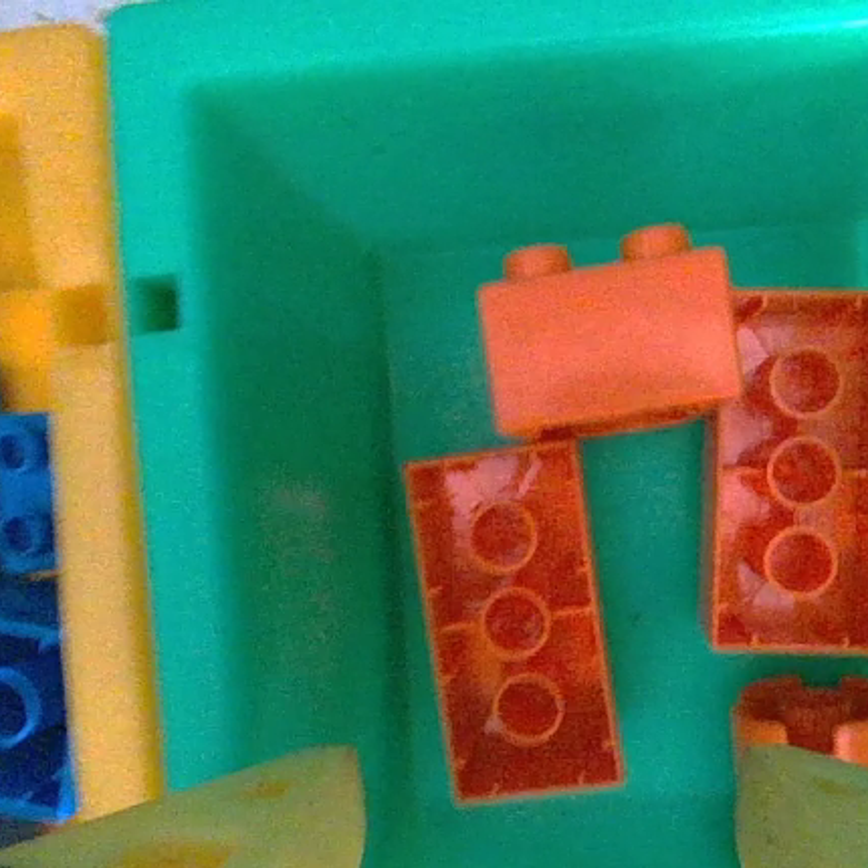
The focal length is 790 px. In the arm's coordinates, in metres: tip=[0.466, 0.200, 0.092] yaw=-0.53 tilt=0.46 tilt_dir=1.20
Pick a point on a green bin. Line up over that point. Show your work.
Green bin: pixel (233, 404)
Spot straight below the gripper: (571, 681)
Offset right in the image ≈ -0.038 m
Offset up in the image ≈ 0.046 m
Image right, in the arm's axes = (cos(yaw), sin(yaw)) = (cos(-0.53), sin(-0.53)) = (0.863, -0.506)
Image up, in the arm's axes = (-sin(yaw), cos(yaw)) = (0.506, 0.863)
Move = offset right × image right + offset up × image up = -0.038 × (0.863, -0.506) + 0.046 × (0.506, 0.863) = (-0.010, 0.059) m
Target = tip + move = (0.466, 0.200) + (-0.010, 0.059) = (0.456, 0.259) m
Distance to move = √((-0.010)² + 0.059²) = 0.060 m
Lined up already (within 0.02 m)? 0.060 ≥ 0.02, so no
